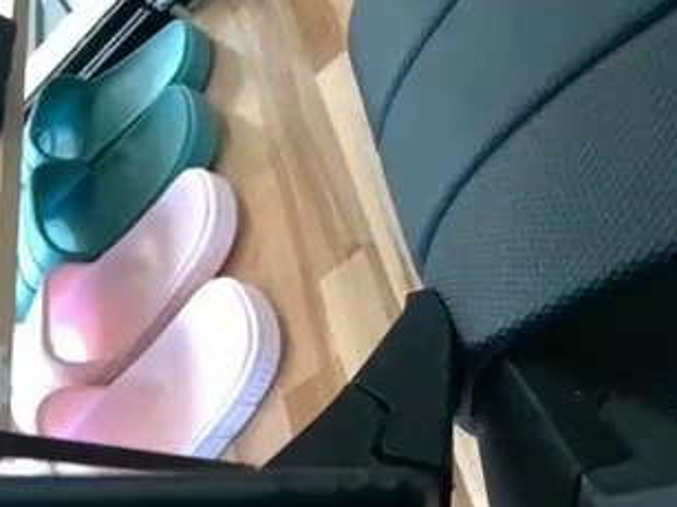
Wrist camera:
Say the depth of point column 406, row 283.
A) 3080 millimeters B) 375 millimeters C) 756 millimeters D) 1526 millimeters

B)

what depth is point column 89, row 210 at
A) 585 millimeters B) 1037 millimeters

A)

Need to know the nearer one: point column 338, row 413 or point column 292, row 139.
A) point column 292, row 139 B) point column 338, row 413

B)

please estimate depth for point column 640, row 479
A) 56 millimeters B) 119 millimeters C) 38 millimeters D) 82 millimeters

A)

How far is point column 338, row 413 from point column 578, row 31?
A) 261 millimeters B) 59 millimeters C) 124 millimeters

B)

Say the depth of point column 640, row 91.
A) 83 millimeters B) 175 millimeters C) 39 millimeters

A)

